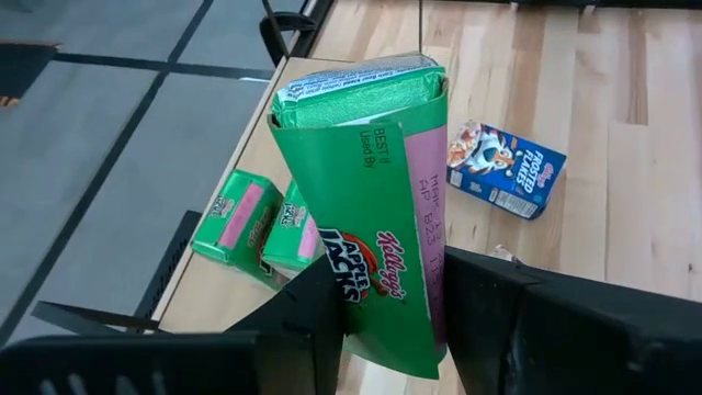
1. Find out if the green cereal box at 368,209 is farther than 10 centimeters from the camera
no
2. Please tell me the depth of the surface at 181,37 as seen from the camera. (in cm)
204.7 centimeters or so.
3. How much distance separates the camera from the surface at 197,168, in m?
I'd estimate 1.584 meters.
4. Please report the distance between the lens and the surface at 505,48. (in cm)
It's roughly 53.1 centimeters from the lens.
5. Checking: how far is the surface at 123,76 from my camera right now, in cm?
Depth: 196.6 centimeters.
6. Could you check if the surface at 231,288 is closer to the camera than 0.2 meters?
no
